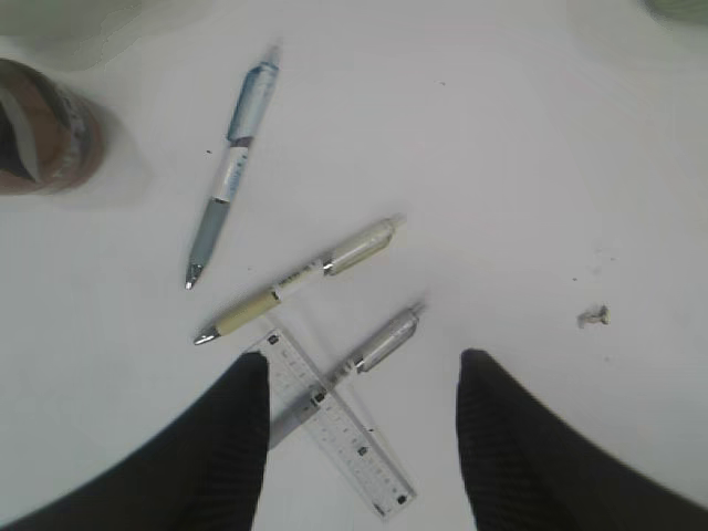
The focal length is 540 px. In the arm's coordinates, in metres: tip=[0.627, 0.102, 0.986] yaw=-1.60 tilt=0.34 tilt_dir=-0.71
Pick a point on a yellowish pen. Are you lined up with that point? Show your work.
Yellowish pen: at (299, 277)
Where the gripper would land: (282, 261)
Gap right in the picture ~ 0.009 m
Gap up in the picture ~ -0.009 m
Picture right, in the arm's axes = (cos(yaw), sin(yaw)) = (cos(-1.60), sin(-1.60)) = (-0.029, -1.000)
Picture up, in the arm's axes = (-sin(yaw), cos(yaw)) = (1.000, -0.029)
Move = gap right * picture right + gap up * picture up = 0.009 * (-0.029, -1.000) + (-0.009) * (1.000, -0.029) = (-0.009, -0.009) m
Target = tip + move = (0.627, 0.102) + (-0.009, -0.009) = (0.618, 0.093) m
Distance to move = sqrt((-0.009)**2 + (-0.009)**2) = 0.013 m
Lined up (within 0.02 m)? 0.013 < 0.02, so yes
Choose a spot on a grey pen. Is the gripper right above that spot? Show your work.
Grey pen: at (360, 360)
Where the gripper would land: (282, 261)
Gap right in the picture ~ 0.048 m
Gap up in the picture ~ -0.063 m
Picture right, in the arm's axes = (cos(yaw), sin(yaw)) = (cos(-1.60), sin(-1.60)) = (-0.029, -1.000)
Picture up, in the arm's axes = (-sin(yaw), cos(yaw)) = (1.000, -0.029)
Move = gap right * picture right + gap up * picture up = 0.048 * (-0.029, -1.000) + (-0.063) * (1.000, -0.029) = (-0.064, -0.046) m
Target = tip + move = (0.627, 0.102) + (-0.064, -0.046) = (0.563, 0.056) m
Distance to move = sqrt((-0.064)**2 + (-0.046)**2) = 0.079 m
Lined up (within 0.02 m)? 0.079 >= 0.02, so no
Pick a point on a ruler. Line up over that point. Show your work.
Ruler: at (343, 430)
Where the gripper would land: (282, 261)
Gap right in the picture ~ 0.039 m
Gap up in the picture ~ -0.111 m
Picture right, in the arm's axes = (cos(yaw), sin(yaw)) = (cos(-1.60), sin(-1.60)) = (-0.029, -1.000)
Picture up, in the arm's axes = (-sin(yaw), cos(yaw)) = (1.000, -0.029)
Move = gap right * picture right + gap up * picture up = 0.039 * (-0.029, -1.000) + (-0.111) * (1.000, -0.029) = (-0.112, -0.036) m
Target = tip + move = (0.627, 0.102) + (-0.112, -0.036) = (0.515, 0.066) m
Distance to move = sqrt((-0.112)**2 + (-0.036)**2) = 0.118 m
Lined up before the move (within 0.02 m)? 0.118 >= 0.02, so no
